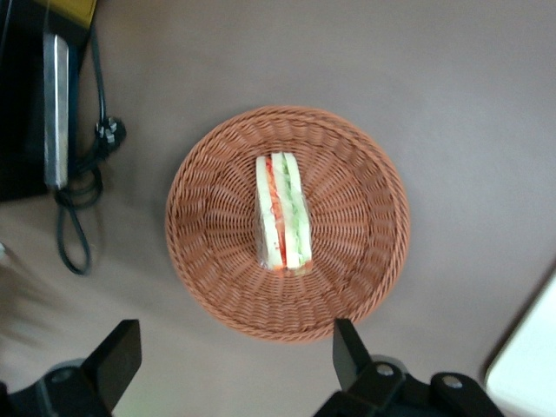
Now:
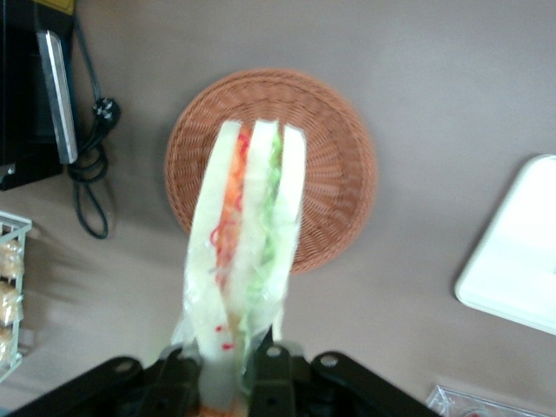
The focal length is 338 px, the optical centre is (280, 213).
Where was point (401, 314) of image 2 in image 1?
hidden
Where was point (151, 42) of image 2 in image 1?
[172, 64]
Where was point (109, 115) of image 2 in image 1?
[111, 137]
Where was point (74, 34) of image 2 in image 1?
[88, 46]
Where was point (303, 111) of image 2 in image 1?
[333, 157]
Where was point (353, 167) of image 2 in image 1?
[383, 226]
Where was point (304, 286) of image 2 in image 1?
[309, 355]
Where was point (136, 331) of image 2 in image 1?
hidden
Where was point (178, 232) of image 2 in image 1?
[171, 276]
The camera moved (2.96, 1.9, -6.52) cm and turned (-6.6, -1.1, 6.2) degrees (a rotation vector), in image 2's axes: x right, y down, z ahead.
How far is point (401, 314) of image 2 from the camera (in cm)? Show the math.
Same point in image 1: hidden, so can't triangulate
Estimated depth ≈ 57.5 cm
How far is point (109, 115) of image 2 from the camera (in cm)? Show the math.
Same point in image 1: (111, 137)
Lens distortion: small
Without the rotation = (111, 137) rotated by (6.6, 1.1, -6.2) degrees = (105, 115)
Shift in x = 105 - 109 = -4 px, too small to triangulate
Estimated depth ≈ 47.0 cm
